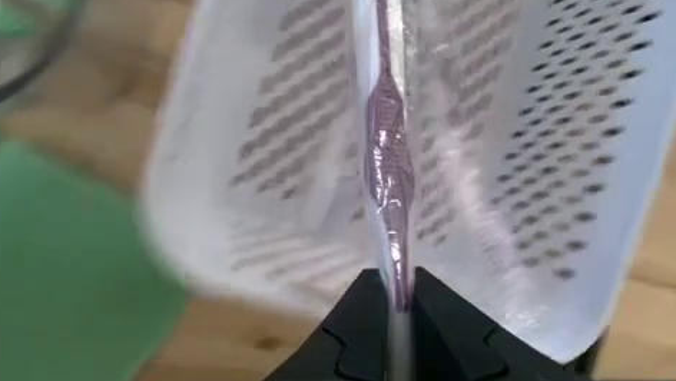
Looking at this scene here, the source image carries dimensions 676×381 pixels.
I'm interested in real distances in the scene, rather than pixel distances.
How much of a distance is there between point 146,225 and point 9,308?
5.4 cm

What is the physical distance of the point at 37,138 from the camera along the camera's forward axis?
174 millimetres

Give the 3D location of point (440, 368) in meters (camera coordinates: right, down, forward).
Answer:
(0.015, 0.027, 0.068)

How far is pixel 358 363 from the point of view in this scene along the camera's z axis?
2.42 inches

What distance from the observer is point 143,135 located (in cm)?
18.3

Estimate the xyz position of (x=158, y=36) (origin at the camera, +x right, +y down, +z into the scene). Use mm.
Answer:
(-67, -58, 178)

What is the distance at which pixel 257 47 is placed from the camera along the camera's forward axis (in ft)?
0.615

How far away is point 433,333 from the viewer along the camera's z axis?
0.237 feet

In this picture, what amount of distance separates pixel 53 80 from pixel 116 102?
0.022 m

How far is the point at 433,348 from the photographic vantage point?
0.072m

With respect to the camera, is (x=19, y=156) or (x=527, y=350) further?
(x=19, y=156)

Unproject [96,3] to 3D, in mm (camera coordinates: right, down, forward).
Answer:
(-87, -67, 171)

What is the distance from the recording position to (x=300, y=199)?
0.197m

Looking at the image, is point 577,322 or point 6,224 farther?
point 6,224

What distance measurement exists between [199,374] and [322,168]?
102 millimetres

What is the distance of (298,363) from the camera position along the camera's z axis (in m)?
0.063

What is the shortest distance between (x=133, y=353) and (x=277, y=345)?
0.058 meters

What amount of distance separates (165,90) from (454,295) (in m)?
0.142

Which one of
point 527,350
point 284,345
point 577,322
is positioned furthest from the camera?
point 284,345

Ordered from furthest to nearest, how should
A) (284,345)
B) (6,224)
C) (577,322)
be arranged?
(284,345), (6,224), (577,322)

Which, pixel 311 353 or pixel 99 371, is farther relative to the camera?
pixel 99 371

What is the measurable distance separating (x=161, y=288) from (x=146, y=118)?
0.222 ft

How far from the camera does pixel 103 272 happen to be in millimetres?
178
